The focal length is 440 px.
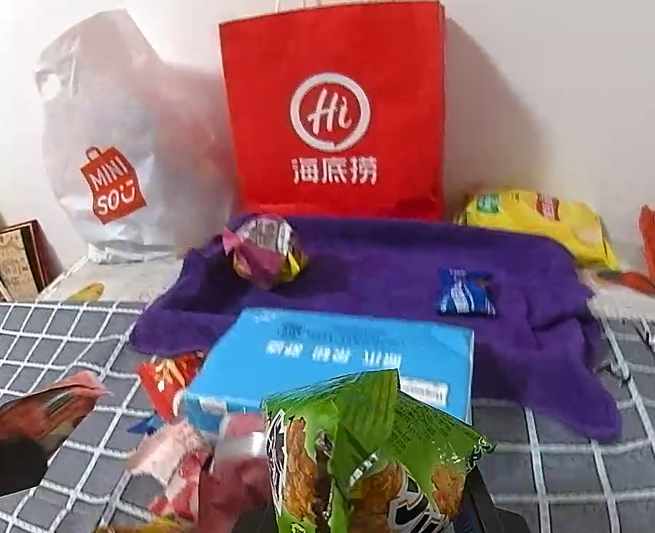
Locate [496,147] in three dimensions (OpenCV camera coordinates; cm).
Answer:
(20.3, -15.6, 50.3)

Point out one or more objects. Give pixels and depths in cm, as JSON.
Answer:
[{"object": "purple towel", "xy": [388, 294], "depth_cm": 39.0}, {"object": "green snack bag", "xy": [366, 491], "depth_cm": 6.5}, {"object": "wrapped ball snack", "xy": [264, 251], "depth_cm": 37.4}, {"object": "small blue packet", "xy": [465, 291], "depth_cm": 35.7}]

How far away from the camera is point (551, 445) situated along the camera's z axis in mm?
228

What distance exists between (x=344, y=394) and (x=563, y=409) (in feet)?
0.751

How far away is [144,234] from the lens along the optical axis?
518 millimetres

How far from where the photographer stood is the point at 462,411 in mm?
196

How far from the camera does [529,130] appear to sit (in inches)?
18.87

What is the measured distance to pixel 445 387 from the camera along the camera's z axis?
209 millimetres

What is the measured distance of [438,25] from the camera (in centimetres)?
35.7

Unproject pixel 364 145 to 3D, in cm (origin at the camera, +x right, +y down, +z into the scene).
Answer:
(3.6, -12.7, 44.3)

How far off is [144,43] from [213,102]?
0.463 feet

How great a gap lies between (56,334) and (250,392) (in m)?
0.302

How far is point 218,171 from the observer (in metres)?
0.522

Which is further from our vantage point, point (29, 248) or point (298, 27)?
point (29, 248)

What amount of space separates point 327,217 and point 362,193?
0.159 feet

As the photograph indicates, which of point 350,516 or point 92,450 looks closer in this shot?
point 350,516

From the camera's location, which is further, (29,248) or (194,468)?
(29,248)

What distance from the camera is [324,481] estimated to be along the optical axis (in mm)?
66
